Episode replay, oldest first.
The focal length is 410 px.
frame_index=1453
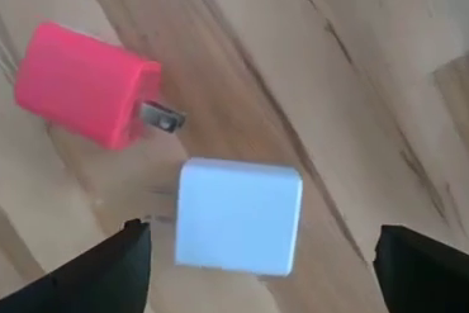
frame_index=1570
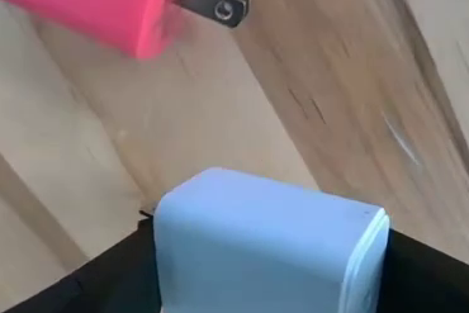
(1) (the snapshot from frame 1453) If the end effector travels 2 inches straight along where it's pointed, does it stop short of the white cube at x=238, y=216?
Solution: No
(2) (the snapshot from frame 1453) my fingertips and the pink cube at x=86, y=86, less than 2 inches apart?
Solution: No
